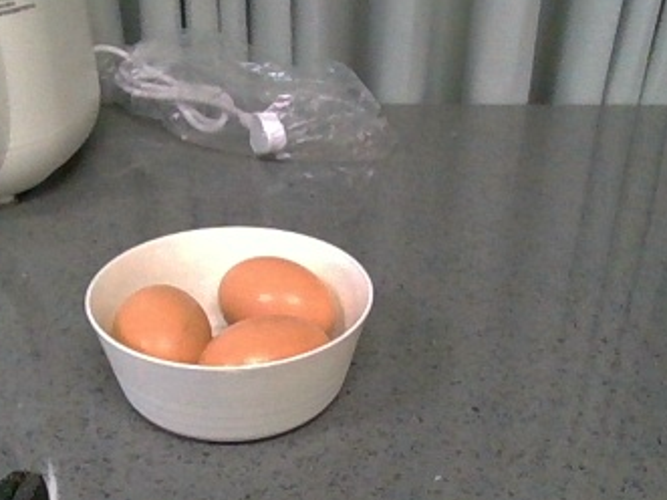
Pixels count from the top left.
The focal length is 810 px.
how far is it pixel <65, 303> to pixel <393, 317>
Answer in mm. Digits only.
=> 169
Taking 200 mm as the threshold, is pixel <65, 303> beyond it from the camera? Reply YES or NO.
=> YES.
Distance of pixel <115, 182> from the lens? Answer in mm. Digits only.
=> 560
